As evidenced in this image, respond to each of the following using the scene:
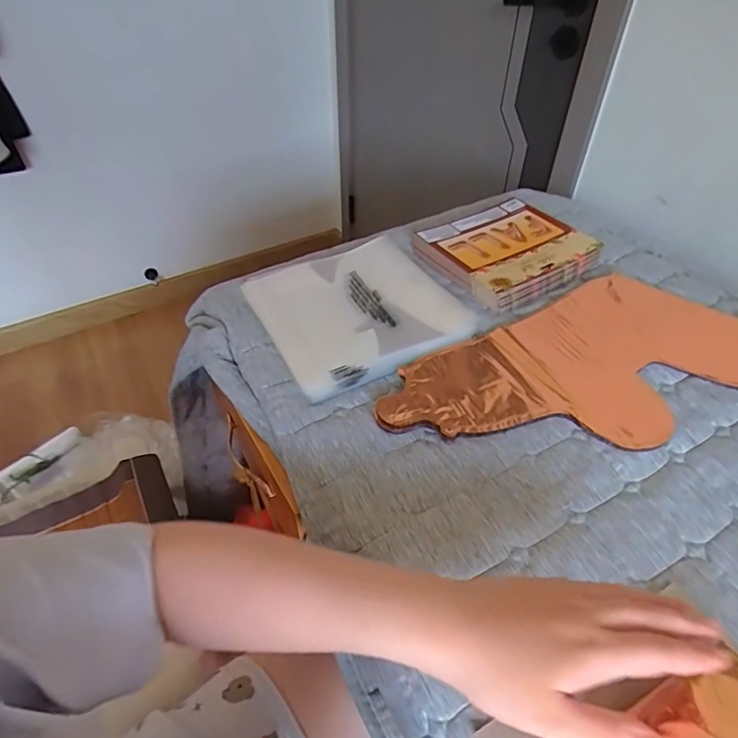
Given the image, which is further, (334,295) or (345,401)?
(334,295)

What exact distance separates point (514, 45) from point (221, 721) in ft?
4.094

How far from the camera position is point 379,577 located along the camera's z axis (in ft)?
1.085

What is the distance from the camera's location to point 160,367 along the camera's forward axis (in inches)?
67.36

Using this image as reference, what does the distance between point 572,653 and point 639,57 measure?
3.151 feet

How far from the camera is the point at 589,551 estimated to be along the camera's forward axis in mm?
403

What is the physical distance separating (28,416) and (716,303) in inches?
68.78

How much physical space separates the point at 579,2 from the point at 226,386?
0.906 metres

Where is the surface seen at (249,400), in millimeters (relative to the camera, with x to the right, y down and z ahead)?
(-127, 33, 528)

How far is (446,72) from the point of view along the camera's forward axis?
1.360 m

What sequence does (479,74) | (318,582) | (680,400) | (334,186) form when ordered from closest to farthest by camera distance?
(318,582)
(680,400)
(479,74)
(334,186)

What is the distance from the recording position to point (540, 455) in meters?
0.467

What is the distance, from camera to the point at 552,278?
643 millimetres

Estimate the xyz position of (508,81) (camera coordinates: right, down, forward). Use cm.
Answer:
(31.0, -63.8, 111.1)

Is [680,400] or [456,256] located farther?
[456,256]

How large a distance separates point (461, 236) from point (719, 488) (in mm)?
419

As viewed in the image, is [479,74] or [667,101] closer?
[667,101]

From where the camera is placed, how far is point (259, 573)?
33.7 centimetres

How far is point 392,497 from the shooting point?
43.2 centimetres

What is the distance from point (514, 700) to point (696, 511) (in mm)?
259

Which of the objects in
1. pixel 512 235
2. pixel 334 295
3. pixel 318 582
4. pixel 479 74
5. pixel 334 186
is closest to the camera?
pixel 318 582

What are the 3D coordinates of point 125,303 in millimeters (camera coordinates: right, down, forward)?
(-794, -213, 1629)

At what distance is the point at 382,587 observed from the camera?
1.063 ft
